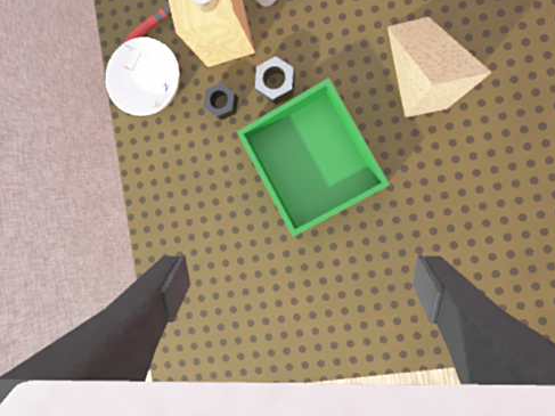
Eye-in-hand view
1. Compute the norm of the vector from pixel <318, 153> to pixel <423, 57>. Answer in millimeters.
approx. 131 mm
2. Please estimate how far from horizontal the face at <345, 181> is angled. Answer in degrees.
approx. 0 deg
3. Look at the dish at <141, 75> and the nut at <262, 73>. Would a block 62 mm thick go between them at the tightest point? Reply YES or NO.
YES
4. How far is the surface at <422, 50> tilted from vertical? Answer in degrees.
approx. 46 deg
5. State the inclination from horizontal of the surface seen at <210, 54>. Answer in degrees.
approx. 90 deg
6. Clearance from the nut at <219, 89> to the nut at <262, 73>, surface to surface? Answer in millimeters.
approx. 24 mm
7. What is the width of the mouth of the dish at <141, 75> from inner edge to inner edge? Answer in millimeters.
approx. 82 mm
